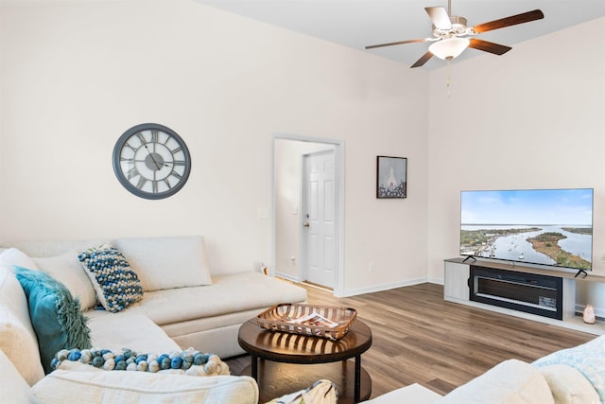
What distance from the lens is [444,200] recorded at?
5637mm

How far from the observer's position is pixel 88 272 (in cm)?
268

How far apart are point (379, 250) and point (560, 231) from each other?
2.09m

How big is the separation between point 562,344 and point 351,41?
3830 millimetres

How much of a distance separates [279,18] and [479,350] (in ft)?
12.2

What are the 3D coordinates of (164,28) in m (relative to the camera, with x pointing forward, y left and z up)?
(3.70, 1.31, 1.64)

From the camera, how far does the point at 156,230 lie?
3658 mm

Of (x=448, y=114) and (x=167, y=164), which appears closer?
(x=167, y=164)

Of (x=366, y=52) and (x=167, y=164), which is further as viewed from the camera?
(x=366, y=52)

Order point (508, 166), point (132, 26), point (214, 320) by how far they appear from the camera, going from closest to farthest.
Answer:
point (214, 320) < point (132, 26) < point (508, 166)

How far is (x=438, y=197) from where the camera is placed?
225 inches

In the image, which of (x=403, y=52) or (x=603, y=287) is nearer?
(x=603, y=287)

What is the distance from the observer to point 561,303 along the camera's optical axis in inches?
151

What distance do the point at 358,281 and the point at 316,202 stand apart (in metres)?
1.37

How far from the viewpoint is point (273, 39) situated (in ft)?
14.3

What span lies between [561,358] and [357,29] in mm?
4150

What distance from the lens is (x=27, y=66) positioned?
3.12m

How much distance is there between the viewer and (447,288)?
4.75 metres

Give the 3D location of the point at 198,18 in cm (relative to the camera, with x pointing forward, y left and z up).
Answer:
(387, 103, 182)

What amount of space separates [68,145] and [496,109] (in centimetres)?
483

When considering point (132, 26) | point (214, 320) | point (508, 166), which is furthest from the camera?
point (508, 166)

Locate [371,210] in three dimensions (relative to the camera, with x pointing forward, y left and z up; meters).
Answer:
(5.21, -0.92, -0.11)

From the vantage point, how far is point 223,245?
404cm
